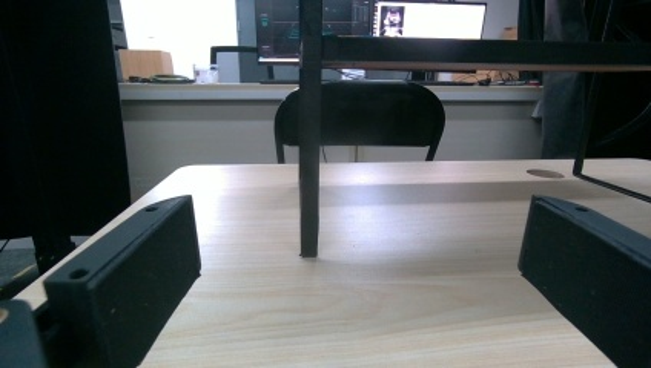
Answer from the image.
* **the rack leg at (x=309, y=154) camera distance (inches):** 9.2
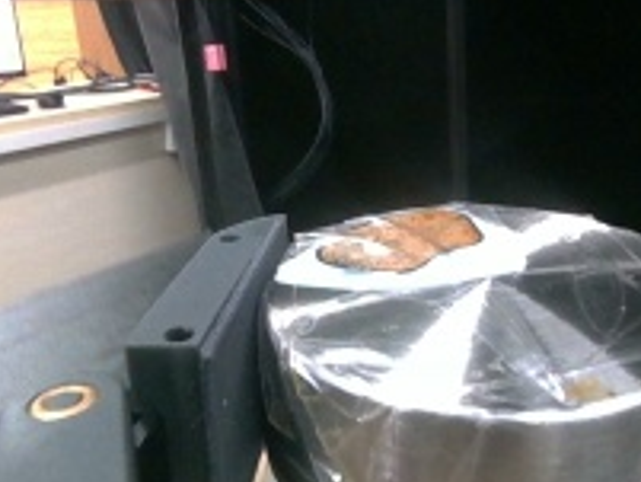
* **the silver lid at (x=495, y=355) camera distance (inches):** 2.8
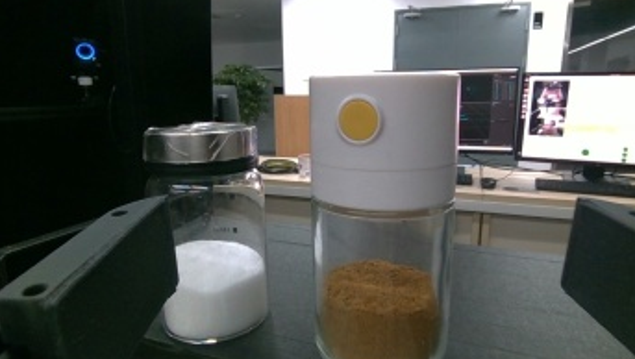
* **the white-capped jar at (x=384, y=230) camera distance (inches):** 6.1
